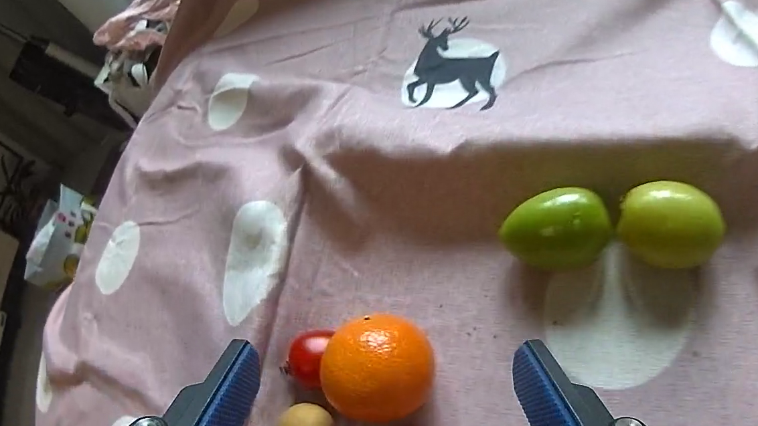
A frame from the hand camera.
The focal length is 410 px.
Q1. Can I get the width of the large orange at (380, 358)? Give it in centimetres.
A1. roughly 4.3 cm

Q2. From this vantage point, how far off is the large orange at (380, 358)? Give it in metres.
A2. Roughly 0.145 m.

